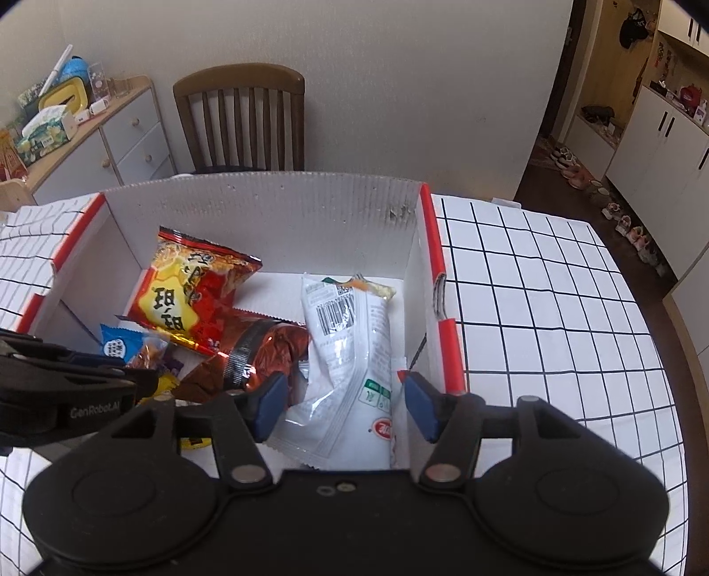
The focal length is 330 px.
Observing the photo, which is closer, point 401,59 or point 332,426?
point 332,426

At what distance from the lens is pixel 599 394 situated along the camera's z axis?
234mm

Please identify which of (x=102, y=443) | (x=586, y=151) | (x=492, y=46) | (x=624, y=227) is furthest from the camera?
(x=586, y=151)

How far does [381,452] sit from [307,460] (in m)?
0.04

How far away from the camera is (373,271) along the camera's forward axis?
0.969ft

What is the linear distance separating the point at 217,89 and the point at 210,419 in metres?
1.03

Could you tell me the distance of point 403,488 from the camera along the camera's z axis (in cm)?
5.3

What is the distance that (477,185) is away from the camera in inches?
43.15

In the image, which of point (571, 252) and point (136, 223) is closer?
point (136, 223)

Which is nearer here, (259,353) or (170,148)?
(259,353)

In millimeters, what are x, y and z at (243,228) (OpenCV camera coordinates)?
(-86, -61, 260)

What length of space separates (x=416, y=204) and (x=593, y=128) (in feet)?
8.78

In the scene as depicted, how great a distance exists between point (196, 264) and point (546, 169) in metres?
2.52

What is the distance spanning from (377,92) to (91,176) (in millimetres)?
827

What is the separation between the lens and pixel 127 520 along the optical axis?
1.43 inches

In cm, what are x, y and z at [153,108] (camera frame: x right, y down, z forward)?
(-62.8, -62.8, 79.7)

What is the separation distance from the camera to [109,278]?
0.806 feet

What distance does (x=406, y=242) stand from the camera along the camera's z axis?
264 mm

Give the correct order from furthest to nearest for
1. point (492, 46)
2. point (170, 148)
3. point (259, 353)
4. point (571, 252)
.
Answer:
1. point (170, 148)
2. point (492, 46)
3. point (571, 252)
4. point (259, 353)

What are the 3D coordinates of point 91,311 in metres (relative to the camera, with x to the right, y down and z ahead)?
(-0.220, 0.008, 0.221)

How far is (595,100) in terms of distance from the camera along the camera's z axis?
1727 millimetres

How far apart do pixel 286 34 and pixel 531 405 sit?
3.305ft

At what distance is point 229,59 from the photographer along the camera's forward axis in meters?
0.73
